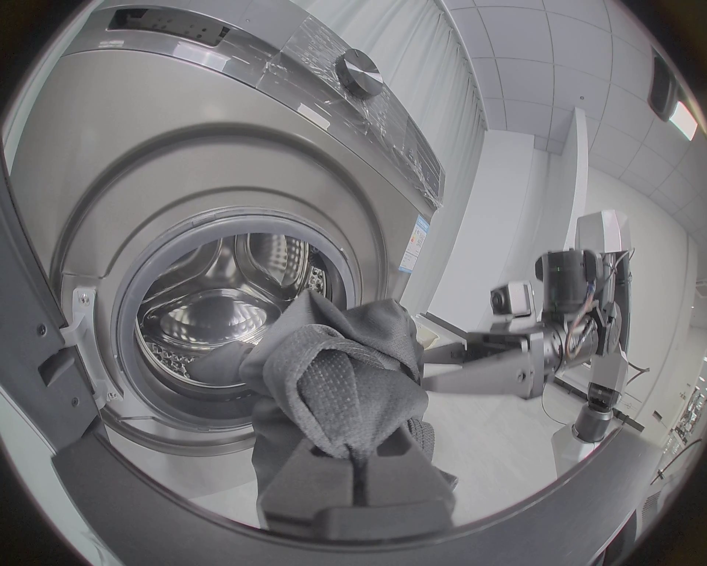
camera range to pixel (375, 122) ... 17.7 centimetres
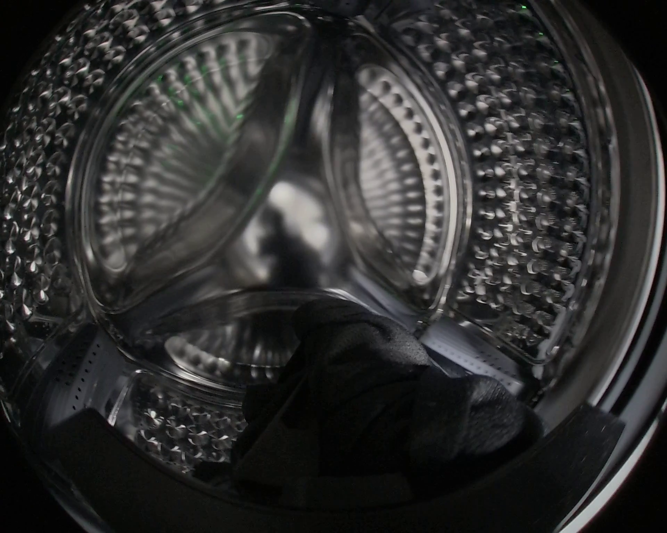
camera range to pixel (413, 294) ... 24.8 centimetres
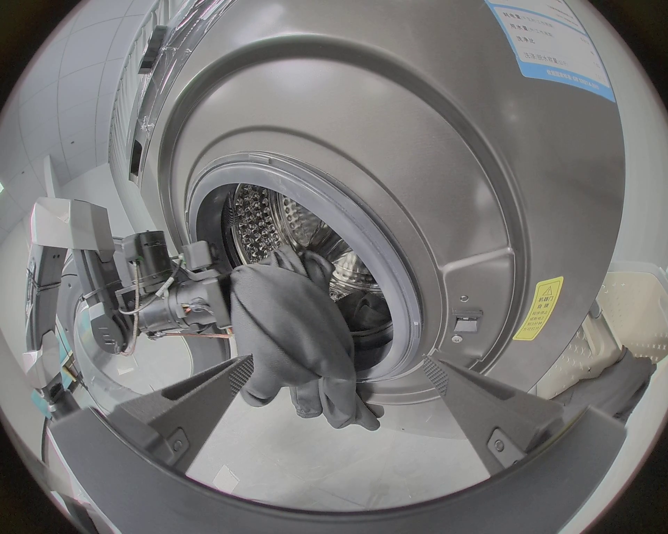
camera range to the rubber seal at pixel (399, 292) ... 11.4 centimetres
